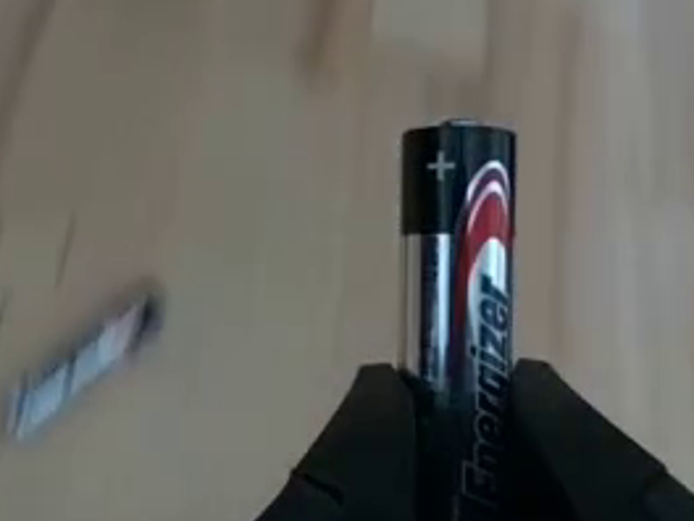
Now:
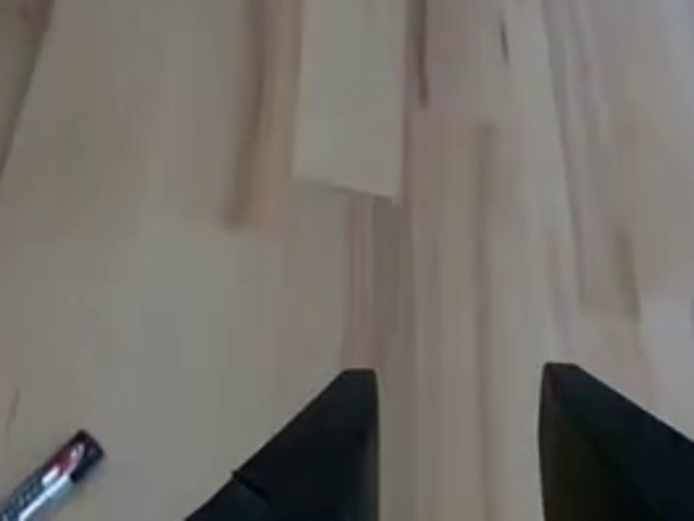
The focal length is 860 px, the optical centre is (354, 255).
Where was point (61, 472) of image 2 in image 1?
[117, 338]
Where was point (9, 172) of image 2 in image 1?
out of view
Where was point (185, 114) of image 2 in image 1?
out of view
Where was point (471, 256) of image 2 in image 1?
[551, 143]
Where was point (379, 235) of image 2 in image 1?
[457, 110]
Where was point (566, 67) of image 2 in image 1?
out of view
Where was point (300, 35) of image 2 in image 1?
out of view
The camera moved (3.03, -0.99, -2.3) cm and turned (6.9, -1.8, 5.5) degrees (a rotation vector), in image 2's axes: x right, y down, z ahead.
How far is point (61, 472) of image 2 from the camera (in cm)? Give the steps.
Same point in image 1: (117, 338)
Lens distortion: small
Without the rotation = (117, 338) rotated by (-6.9, 1.8, -5.5) degrees = (155, 465)
Shift in x = 155 - 61 = 94 px
Pixels from centre = 155 - 354 = -199 px
Depth = (focal length * move right - pixels from centre * move ahead) / shift = (860 * 3.03 - (-199) * (-2.3)) / 94 = (2605.8 - 457.7) / 94 = 2148.1 / 94 = 22.9 cm
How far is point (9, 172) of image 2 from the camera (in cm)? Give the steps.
Same point in image 1: out of view, so can't triangulate
Depth: about 27.0 cm
